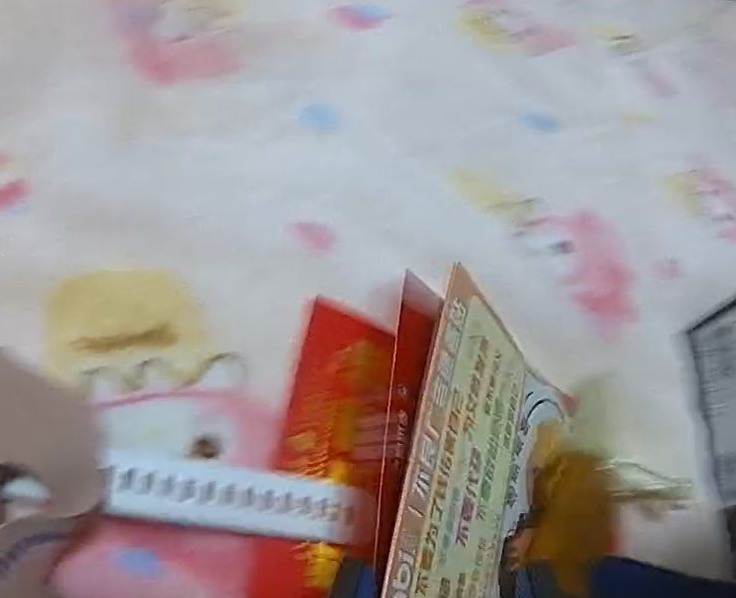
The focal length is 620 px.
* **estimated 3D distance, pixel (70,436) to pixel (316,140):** 148 millimetres
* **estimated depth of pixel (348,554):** 147 millimetres
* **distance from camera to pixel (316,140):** 234 millimetres
